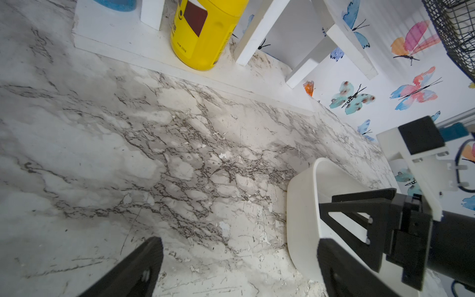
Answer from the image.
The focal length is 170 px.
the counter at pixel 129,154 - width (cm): 2.3
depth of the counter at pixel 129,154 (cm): 17.1
